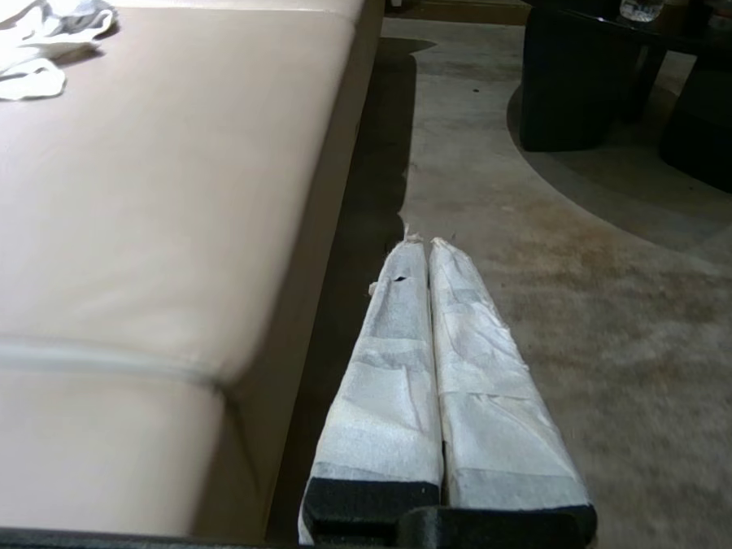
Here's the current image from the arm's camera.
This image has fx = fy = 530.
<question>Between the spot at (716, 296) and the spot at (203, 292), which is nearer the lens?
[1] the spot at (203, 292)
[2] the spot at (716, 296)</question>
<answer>[1] the spot at (203, 292)</answer>
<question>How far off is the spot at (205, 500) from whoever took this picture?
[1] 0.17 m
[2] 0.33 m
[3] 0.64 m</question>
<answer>[2] 0.33 m</answer>
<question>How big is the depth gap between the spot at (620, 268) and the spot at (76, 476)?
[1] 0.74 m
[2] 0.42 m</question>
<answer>[1] 0.74 m</answer>
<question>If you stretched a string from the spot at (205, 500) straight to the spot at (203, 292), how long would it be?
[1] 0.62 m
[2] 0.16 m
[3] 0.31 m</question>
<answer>[2] 0.16 m</answer>
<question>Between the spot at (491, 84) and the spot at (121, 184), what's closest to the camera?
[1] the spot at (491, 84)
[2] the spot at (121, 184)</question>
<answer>[2] the spot at (121, 184)</answer>
